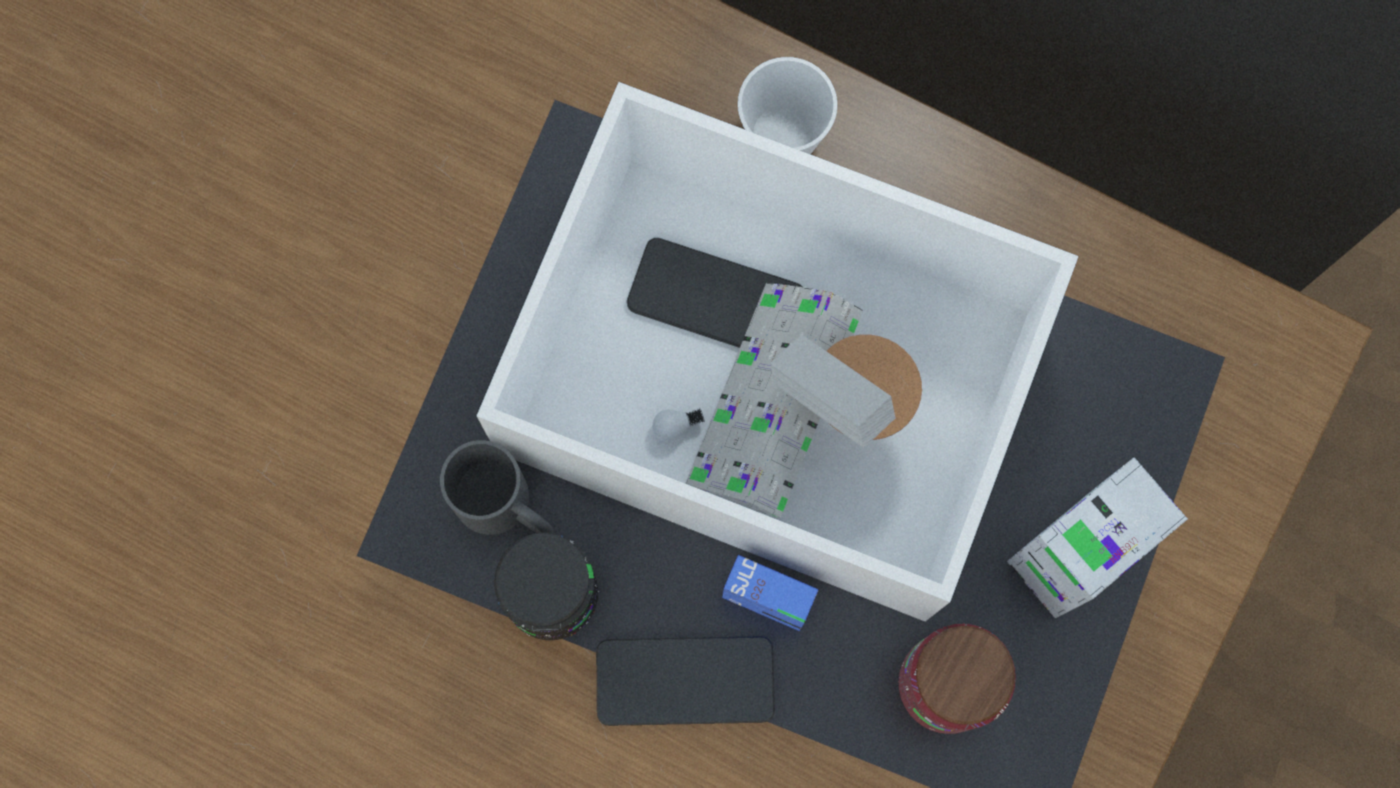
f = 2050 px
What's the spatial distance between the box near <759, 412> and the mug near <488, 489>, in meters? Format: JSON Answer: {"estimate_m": 0.25}
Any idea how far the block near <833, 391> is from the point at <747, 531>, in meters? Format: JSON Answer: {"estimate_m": 0.13}
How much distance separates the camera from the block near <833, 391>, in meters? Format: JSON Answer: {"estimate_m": 1.64}
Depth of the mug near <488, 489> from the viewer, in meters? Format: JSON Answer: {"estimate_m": 1.79}
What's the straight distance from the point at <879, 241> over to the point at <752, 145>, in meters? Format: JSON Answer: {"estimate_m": 0.18}
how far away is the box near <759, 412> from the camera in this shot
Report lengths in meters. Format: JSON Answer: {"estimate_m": 1.72}
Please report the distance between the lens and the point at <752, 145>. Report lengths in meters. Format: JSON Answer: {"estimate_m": 1.67}
